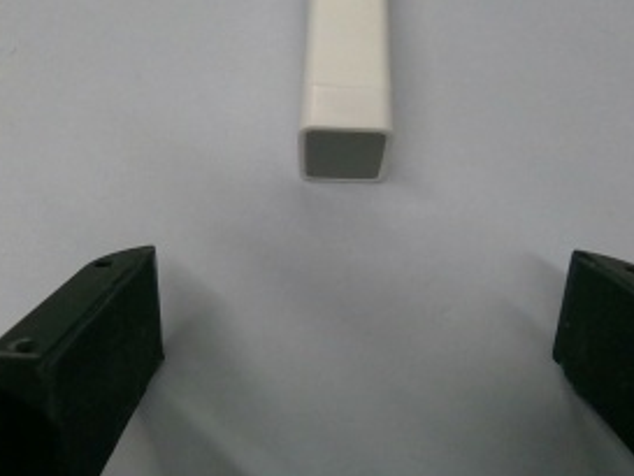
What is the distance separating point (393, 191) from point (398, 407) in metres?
0.049

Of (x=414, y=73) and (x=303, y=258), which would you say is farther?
(x=414, y=73)

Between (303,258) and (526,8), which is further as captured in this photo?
(526,8)

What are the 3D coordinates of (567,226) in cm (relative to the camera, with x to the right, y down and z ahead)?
(5.8, -0.3, 11.7)

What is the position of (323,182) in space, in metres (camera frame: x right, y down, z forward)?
(0.002, -0.013, 0.121)

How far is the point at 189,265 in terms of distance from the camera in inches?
4.35

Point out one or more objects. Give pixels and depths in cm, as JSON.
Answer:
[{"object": "white block", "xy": [347, 68], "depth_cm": 11.1}]

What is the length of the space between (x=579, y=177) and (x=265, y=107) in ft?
0.262

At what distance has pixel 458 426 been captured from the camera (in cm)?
9.6

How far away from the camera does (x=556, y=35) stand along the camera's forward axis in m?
0.146

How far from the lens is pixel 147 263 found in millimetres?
82

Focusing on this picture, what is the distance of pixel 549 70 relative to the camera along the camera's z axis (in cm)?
14.0

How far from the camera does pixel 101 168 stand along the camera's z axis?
12.2cm

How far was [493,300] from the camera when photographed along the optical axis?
0.354 feet

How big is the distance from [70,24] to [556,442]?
16.3 cm

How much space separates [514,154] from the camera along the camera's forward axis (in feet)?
0.413

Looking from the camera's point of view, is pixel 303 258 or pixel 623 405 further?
pixel 303 258

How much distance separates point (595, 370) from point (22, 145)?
0.439ft
